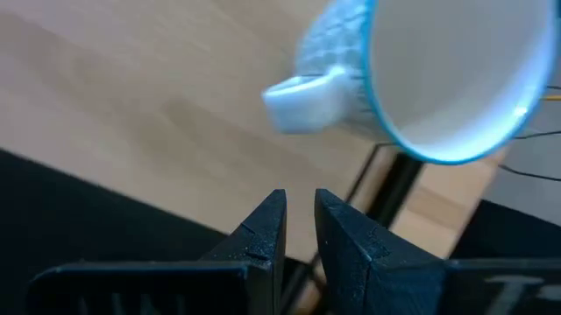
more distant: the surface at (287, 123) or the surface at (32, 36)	surface at (32, 36)
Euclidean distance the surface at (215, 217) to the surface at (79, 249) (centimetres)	9
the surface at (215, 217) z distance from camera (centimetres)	20
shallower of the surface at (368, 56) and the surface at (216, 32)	surface at (368, 56)
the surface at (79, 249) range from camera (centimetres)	19
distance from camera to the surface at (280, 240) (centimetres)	8
